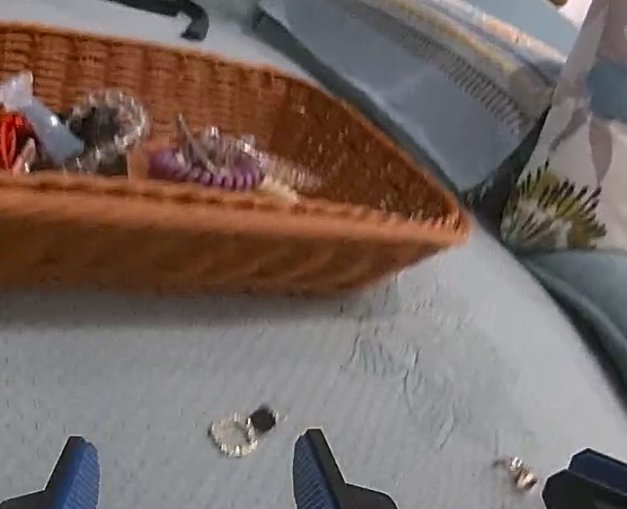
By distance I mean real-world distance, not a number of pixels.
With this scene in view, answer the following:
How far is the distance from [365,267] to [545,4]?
63.49 inches

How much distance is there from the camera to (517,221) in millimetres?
539

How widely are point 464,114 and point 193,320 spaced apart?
51.9cm

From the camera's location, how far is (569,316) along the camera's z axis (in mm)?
495

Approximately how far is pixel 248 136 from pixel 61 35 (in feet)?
0.46

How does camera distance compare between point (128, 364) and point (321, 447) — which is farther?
point (128, 364)

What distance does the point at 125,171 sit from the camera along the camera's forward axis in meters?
0.20

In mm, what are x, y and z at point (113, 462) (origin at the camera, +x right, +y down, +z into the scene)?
(-59, 63, 150)

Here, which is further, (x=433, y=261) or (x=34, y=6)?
(x=34, y=6)

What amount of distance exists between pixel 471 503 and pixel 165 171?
7.89 inches

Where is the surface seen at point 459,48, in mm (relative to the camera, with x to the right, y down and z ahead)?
(202, -273, 684)

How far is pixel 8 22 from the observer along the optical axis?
254mm

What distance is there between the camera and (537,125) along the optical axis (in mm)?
574

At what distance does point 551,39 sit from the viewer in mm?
1539

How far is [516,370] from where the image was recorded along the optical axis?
319mm

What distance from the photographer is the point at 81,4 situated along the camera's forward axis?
71.8 cm
